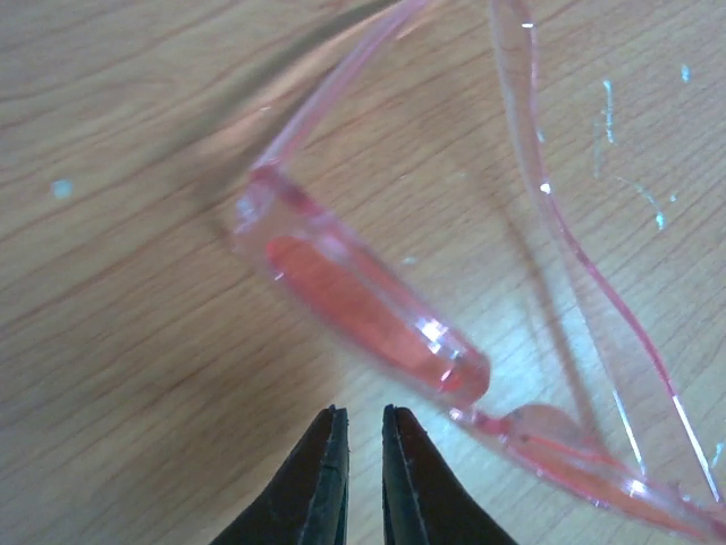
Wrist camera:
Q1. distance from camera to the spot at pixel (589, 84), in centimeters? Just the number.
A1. 14.3

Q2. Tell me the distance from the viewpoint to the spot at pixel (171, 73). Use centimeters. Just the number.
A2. 10.8

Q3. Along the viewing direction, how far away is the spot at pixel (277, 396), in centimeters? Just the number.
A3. 11.2

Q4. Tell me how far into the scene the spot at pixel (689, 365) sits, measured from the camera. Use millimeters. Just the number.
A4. 151

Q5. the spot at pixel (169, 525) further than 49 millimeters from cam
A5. yes

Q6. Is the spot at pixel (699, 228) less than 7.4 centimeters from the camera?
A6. no

